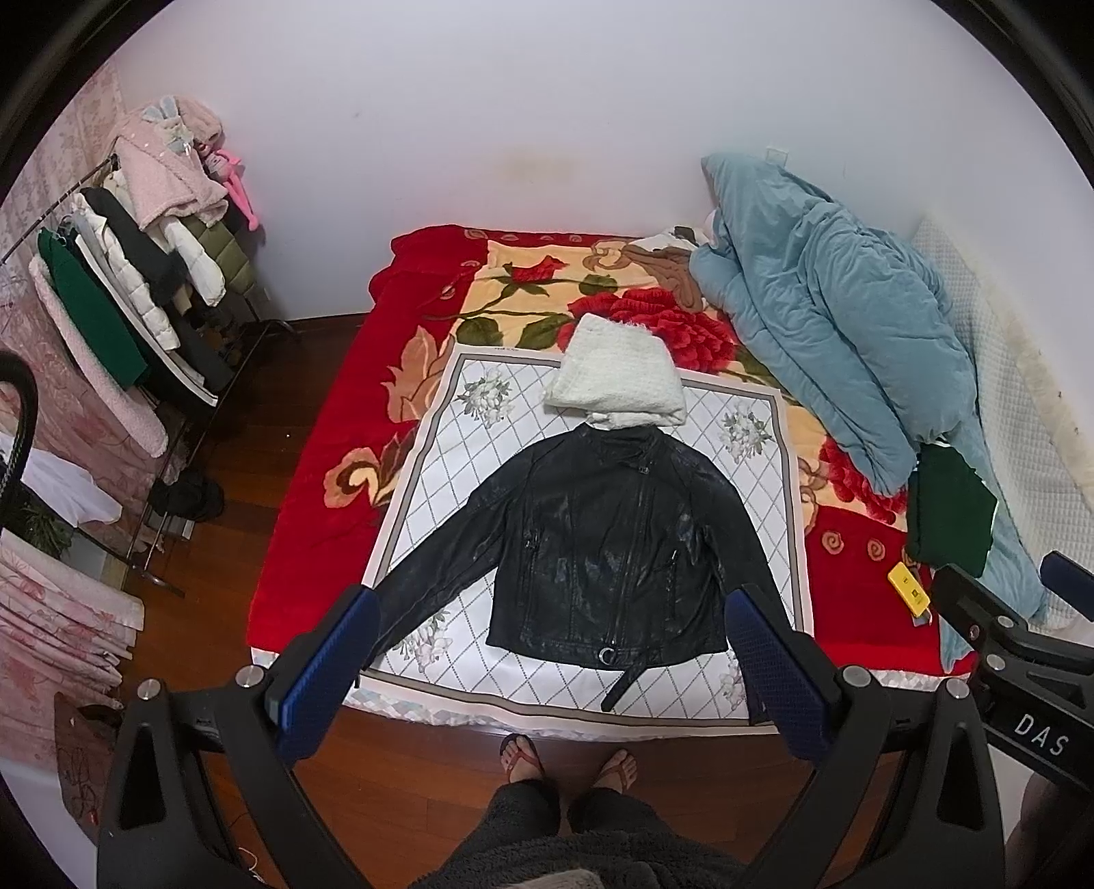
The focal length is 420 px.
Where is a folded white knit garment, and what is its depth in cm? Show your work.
Location: (615, 377)
Endpoints: (561, 363), (684, 394)
Size in pixels = √((684 - 561)² + (394 - 363)²) = 127 px
Real size ≈ 29.2 cm
Depth = focal length · real size / size in pixels = 420 · 29.2 / 127 = 96.6 cm
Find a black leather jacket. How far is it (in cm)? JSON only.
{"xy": [602, 539], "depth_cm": 78.4}
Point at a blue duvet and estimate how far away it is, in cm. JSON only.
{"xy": [833, 328], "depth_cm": 86.6}
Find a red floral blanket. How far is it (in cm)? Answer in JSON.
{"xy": [328, 479], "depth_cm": 85.2}
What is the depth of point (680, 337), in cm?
108.2
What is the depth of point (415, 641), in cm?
67.5
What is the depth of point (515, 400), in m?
0.974
